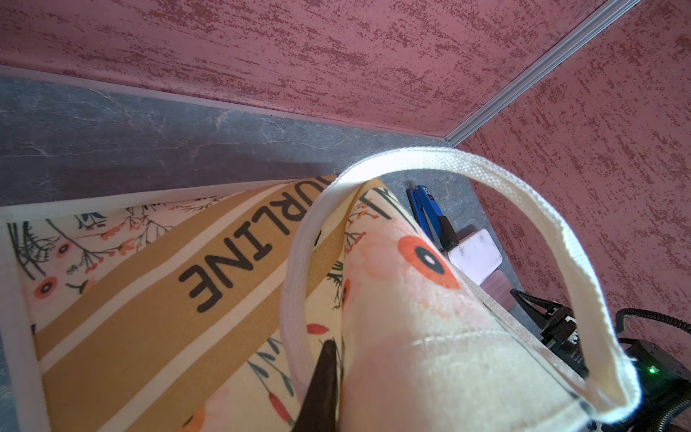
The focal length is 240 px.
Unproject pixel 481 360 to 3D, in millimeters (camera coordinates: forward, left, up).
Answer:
(68, -39, -39)

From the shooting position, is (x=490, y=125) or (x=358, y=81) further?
(x=490, y=125)

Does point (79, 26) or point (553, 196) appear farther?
point (553, 196)

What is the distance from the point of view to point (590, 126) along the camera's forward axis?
0.576 meters

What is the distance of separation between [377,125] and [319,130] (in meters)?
0.205

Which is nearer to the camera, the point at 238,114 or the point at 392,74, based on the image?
the point at 238,114

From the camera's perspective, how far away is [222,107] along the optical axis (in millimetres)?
390

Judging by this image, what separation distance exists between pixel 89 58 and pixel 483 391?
48.2 cm

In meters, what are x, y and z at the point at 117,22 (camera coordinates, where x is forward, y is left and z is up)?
(0.280, 0.260, 0.208)

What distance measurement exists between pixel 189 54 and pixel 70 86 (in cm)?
13.9

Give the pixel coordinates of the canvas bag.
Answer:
(149,299)

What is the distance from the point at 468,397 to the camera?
61 mm

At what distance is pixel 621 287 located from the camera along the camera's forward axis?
0.557 m

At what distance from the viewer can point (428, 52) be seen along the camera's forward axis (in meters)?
0.466

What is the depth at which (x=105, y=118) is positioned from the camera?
0.971ft

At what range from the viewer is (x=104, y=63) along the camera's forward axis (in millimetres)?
312

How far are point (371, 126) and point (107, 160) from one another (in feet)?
1.576

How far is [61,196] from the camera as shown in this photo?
24.5 centimetres
